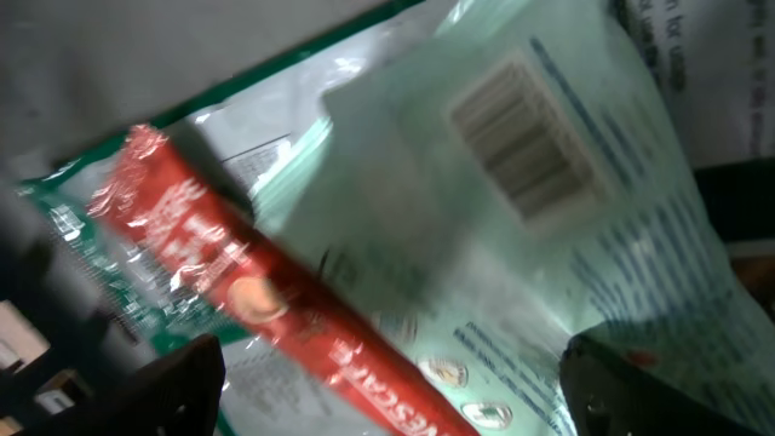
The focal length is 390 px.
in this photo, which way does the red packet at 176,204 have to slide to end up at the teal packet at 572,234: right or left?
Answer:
right
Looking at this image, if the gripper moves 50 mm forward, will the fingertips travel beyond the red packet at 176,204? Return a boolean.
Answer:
true
